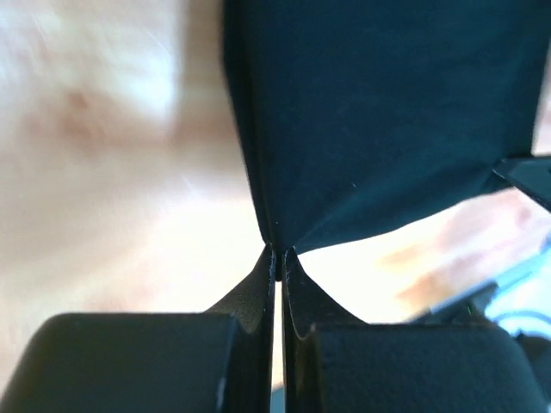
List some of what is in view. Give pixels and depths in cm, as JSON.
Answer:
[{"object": "dark cloth", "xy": [379, 120], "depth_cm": 20.7}]

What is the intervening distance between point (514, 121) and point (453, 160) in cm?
6.4

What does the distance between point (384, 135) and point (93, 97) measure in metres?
0.162

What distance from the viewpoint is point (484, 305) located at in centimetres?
53.7

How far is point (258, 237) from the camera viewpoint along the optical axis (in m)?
0.217

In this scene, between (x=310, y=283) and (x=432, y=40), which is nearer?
(x=310, y=283)

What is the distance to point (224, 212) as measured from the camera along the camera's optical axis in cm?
19.4

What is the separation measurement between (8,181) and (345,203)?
0.538 feet

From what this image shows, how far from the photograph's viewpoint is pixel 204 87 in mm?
154

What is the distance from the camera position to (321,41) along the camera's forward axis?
0.550 feet

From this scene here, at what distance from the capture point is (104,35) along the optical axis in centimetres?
12.5

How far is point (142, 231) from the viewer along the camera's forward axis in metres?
0.172

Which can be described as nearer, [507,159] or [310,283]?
[310,283]

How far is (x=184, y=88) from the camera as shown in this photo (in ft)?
0.490

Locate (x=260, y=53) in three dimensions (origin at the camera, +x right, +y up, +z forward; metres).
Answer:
(-0.010, 0.073, 0.157)

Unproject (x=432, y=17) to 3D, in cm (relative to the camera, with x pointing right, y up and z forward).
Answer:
(8.8, 11.2, 19.4)

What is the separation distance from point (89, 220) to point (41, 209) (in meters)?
0.019

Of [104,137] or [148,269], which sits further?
[148,269]
